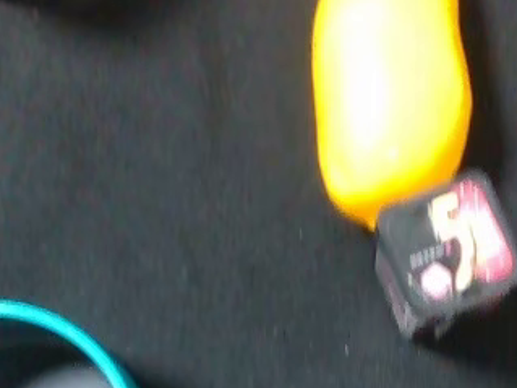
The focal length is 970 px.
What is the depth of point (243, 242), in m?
0.425
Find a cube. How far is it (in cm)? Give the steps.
Position in the image: (448, 255)
Edge pixels: (419, 196), (469, 312)
Size in pixels = sqrt((469 - 419)^2 + (312 - 196)^2) = 126 px
Physical size ≈ 4.4 cm
Distance = focal length * physical size / size in pixels = 970 * 4.4 / 126 = 33.9 cm
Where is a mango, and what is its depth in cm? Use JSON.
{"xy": [388, 70], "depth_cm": 37.6}
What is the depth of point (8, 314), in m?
0.362
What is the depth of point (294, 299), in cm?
41.9
